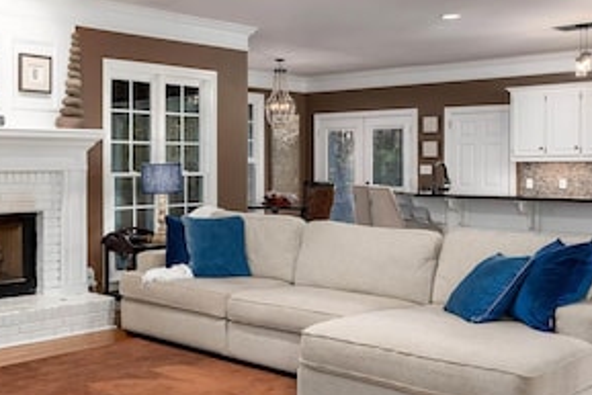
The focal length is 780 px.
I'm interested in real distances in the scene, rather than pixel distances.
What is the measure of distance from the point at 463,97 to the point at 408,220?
8.57 feet

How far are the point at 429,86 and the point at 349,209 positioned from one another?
1991mm

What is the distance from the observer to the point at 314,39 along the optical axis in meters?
8.45

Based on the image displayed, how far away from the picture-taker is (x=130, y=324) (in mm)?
5688

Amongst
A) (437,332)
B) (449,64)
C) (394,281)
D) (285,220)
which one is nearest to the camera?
(437,332)

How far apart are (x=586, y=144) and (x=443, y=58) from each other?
6.37 feet

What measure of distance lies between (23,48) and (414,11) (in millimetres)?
3396

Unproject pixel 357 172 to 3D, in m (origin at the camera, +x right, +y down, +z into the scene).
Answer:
(0.84, -0.35, 11.47)

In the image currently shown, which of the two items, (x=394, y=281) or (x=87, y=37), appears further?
(x=87, y=37)

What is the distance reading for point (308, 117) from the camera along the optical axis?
38.9 feet

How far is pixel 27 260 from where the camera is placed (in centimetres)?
603

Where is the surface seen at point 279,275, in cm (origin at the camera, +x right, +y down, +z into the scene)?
(-13, 54, 550)

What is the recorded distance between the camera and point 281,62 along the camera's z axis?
1013cm

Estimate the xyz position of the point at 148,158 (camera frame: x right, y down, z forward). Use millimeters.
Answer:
(-1338, -354, 6961)

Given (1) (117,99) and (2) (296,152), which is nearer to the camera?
(1) (117,99)

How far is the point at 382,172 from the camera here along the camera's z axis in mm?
11278

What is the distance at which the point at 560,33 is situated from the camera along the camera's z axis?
8472 mm

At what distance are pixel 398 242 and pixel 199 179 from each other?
9.86 feet

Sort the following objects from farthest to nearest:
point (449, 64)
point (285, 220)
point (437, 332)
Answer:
1. point (449, 64)
2. point (285, 220)
3. point (437, 332)

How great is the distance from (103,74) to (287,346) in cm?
309

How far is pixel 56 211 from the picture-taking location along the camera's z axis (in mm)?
6038

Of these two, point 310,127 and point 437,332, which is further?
point 310,127

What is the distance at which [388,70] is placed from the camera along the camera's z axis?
433 inches
